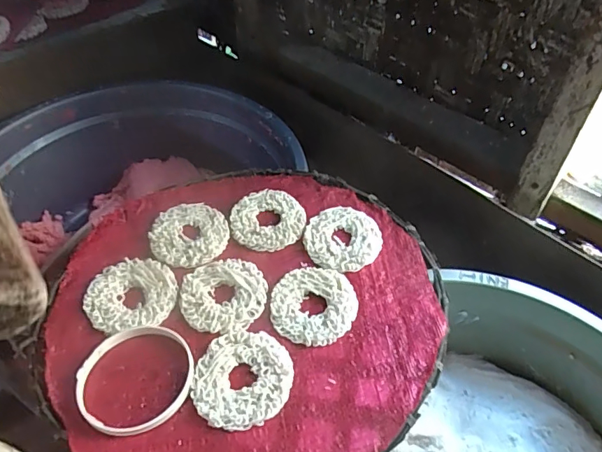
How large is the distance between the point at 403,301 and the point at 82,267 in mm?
306

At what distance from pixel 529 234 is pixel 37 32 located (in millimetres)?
689

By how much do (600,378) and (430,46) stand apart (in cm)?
50.4

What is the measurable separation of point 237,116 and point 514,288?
44.1 centimetres

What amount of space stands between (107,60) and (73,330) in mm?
433

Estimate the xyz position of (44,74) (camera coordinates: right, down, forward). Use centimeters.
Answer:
(-34.2, -20.2, 63.7)

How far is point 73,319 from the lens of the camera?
421 mm

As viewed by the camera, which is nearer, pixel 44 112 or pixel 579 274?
pixel 579 274

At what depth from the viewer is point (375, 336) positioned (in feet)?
1.327

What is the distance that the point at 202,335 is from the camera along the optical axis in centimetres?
40.8

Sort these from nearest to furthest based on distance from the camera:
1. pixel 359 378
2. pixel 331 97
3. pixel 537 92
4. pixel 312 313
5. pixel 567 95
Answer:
pixel 359 378, pixel 312 313, pixel 567 95, pixel 537 92, pixel 331 97

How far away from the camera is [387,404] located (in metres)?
0.360

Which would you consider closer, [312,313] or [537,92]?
[312,313]

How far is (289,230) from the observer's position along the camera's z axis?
0.488 meters

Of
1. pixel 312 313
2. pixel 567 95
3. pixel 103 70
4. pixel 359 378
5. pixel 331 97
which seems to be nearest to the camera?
pixel 359 378

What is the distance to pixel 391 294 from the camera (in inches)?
17.07

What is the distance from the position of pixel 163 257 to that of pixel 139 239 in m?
0.039

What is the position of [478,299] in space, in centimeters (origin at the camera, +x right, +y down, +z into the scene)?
(18.4, 7.6, 46.8)

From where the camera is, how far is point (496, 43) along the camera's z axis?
61.4 centimetres

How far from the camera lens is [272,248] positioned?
0.478 m

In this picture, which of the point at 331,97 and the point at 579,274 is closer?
the point at 579,274

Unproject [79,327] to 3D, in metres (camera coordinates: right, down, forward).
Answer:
(-0.194, 0.089, 0.417)

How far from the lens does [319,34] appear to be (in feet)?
2.797
